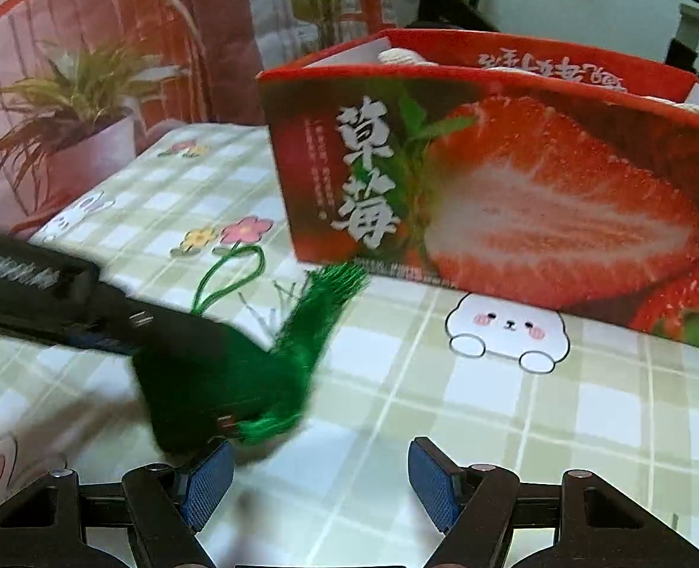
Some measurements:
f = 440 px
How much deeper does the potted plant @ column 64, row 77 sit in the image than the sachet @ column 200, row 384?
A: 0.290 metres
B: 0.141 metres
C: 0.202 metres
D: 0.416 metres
A
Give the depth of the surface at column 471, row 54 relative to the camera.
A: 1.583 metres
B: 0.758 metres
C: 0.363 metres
C
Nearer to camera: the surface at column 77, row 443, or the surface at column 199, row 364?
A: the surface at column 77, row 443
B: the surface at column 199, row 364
B
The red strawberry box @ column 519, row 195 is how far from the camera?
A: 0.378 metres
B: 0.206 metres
B
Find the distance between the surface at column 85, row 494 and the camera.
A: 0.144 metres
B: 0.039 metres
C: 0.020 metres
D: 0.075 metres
D
